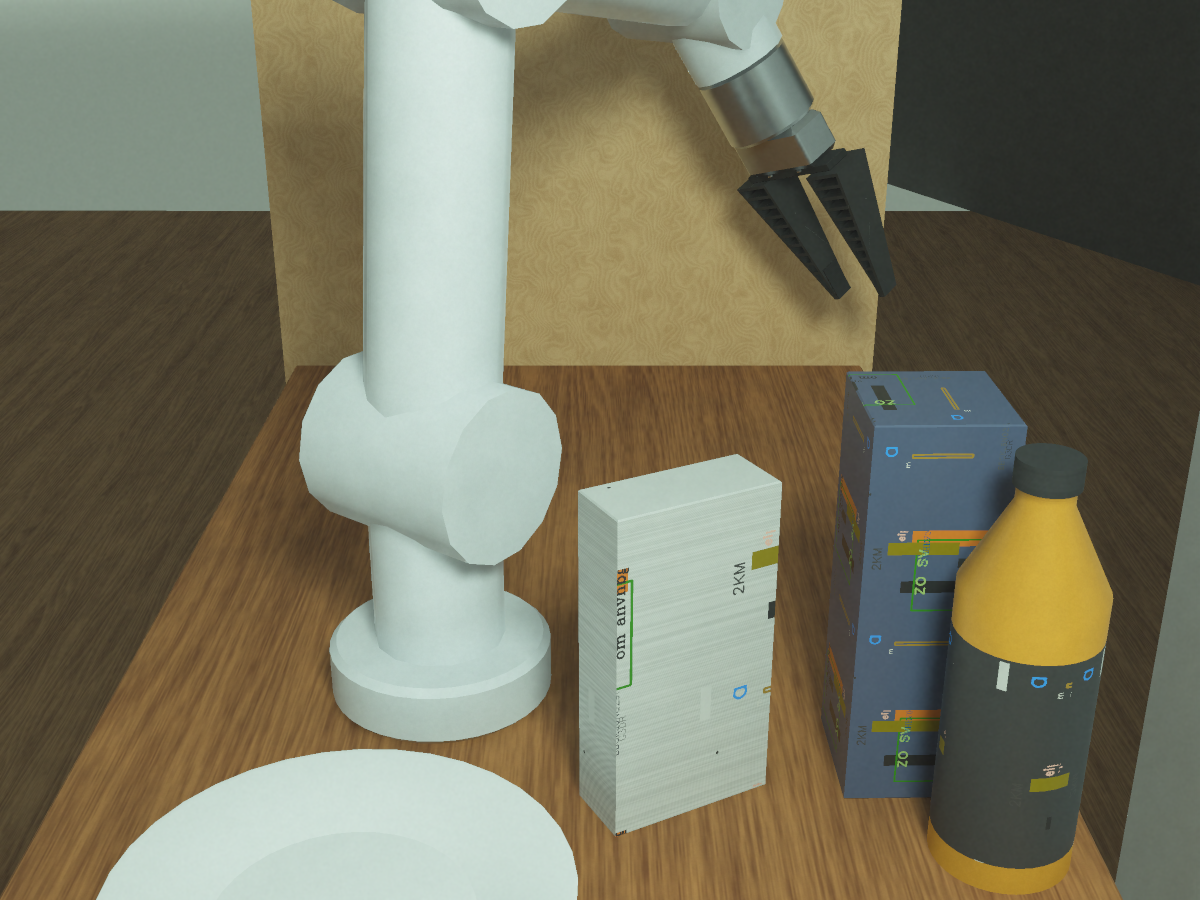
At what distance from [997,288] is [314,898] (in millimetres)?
3900

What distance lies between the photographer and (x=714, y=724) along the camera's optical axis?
71.0 cm

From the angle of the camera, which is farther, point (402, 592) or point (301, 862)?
point (402, 592)

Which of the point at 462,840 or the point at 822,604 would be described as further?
the point at 822,604

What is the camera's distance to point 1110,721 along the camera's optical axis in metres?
2.20

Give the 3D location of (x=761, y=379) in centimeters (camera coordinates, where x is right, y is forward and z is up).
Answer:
(14.5, 129.2, 6.3)

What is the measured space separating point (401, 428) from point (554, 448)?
0.295ft

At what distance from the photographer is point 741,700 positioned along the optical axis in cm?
71.3

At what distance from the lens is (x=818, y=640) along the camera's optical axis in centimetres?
87.7

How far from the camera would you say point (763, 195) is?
1.14m

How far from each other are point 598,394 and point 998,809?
66.7cm

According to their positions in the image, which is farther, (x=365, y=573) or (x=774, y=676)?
(x=365, y=573)

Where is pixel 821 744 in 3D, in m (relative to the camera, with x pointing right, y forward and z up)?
(0.120, 0.777, -0.159)

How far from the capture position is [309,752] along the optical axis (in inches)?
30.32

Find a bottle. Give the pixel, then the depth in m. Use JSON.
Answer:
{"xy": [1021, 685], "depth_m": 0.624}

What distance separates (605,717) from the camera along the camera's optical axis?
0.69 metres

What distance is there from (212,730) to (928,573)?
1.297ft

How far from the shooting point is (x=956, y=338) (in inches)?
151.54
